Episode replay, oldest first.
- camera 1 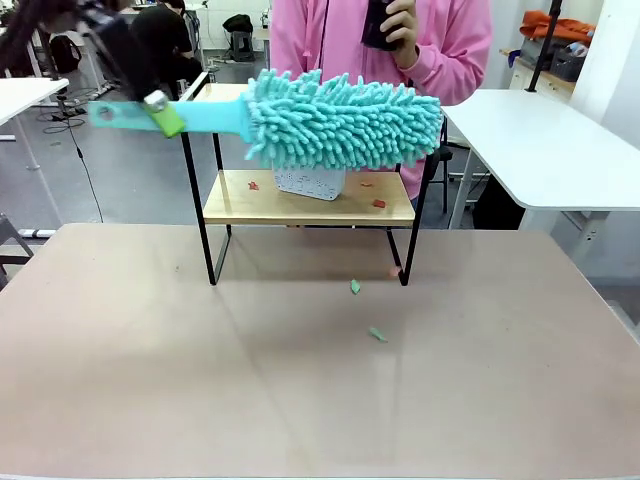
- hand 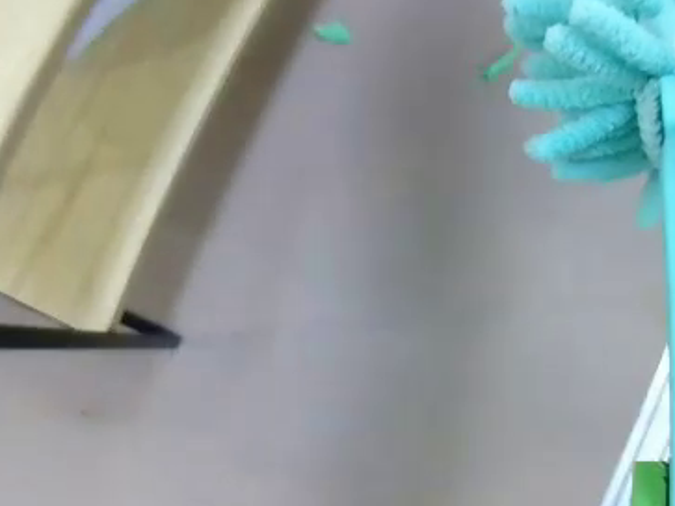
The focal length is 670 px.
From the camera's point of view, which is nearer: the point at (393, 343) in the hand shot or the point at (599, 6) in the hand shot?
The point at (599, 6) in the hand shot.

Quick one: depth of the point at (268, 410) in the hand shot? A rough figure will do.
513 millimeters.

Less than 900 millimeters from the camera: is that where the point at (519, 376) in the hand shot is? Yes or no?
Yes.

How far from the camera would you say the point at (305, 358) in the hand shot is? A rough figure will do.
528 millimeters.

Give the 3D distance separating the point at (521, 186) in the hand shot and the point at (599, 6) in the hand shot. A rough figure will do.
472 millimeters.

